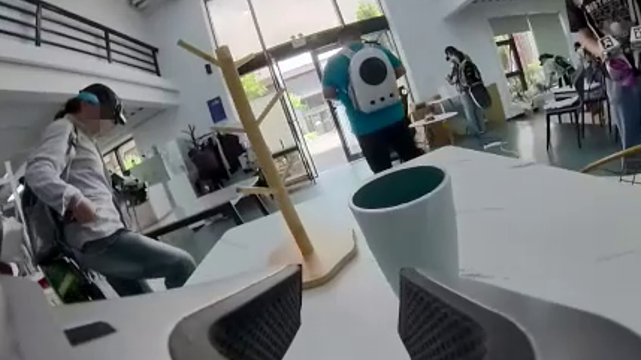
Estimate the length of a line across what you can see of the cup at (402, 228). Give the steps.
True size: about 6.4 cm
Endpoints: (366, 238), (454, 214)
Size in pixels = sqrt((454 - 366)^2 + (238 - 214)^2) = 91 px
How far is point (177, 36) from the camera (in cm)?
339.6
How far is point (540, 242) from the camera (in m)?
0.20
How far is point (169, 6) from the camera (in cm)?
325.0
